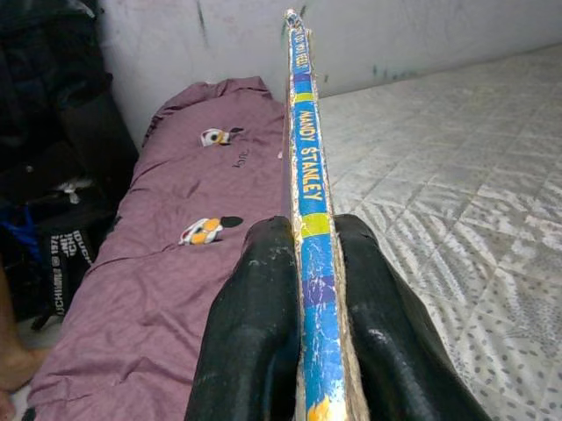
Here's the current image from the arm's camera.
(1) Please report the distance between the lens and the spot at (241, 138). I need it in inches. Leave out the unit.
Solution: 42.4
(2) Please report the distance between the lens and the spot at (417, 274). I need it in inches. Leave out the unit.
Solution: 21.6
(3) Please report the distance between the lens and the spot at (487, 173). I need it in inches. Leave out the unit.
Solution: 28.7
